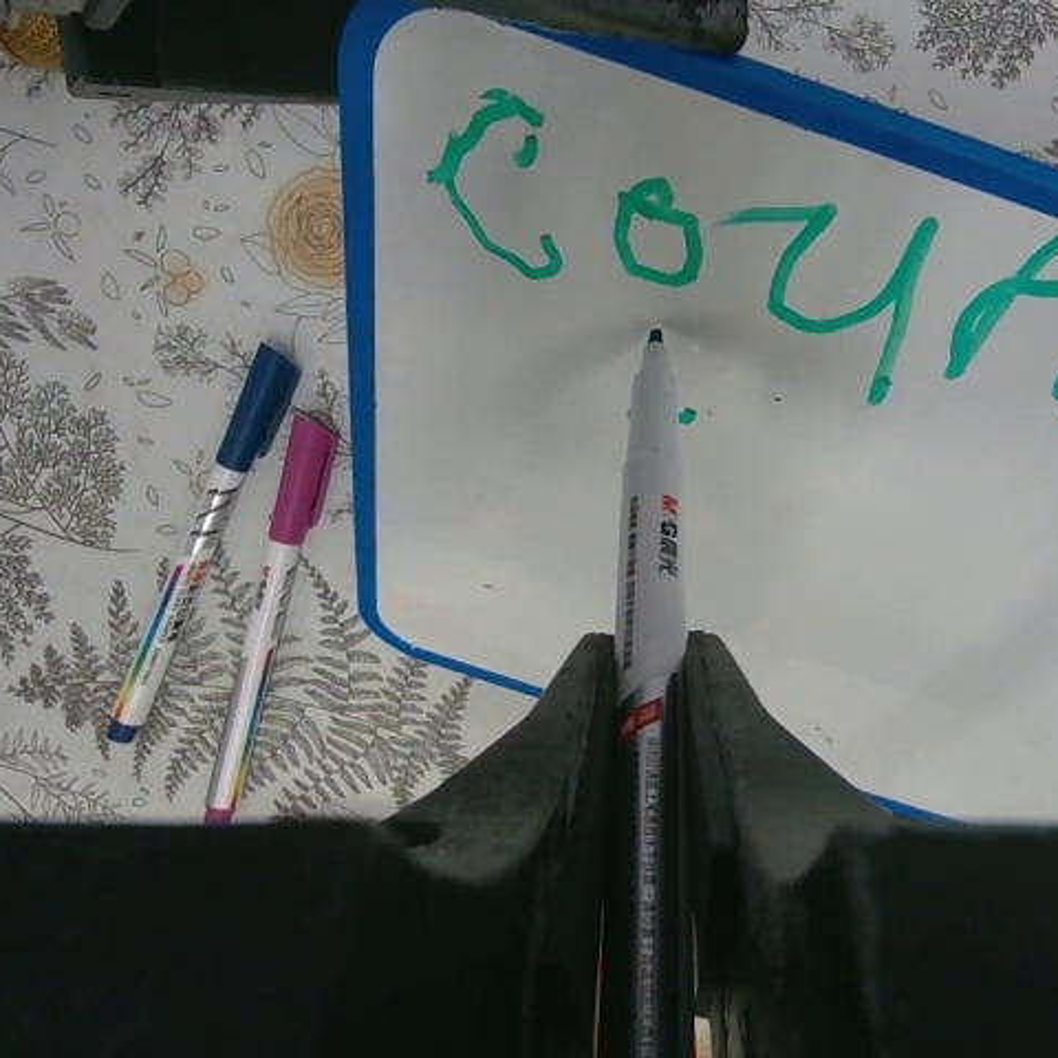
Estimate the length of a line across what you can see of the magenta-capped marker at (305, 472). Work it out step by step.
Physical span: about 4.2 cm
Opposite edges: (291, 545), (317, 420)
Apparent span = sqrt((317 - 291)^2 + (545 - 420)^2) = 128 px
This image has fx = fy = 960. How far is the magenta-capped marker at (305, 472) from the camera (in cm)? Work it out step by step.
Distance = focal length * physical span / apparent span = 960 * 4.2 / 128 = 31.5 cm
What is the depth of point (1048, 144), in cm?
31.5
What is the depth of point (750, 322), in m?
0.182
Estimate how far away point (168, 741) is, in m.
0.325
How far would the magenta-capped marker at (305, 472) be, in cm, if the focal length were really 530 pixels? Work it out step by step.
Distance = focal length * physical span / apparent span = 530 * 4.2 / 128 = 17.4 cm
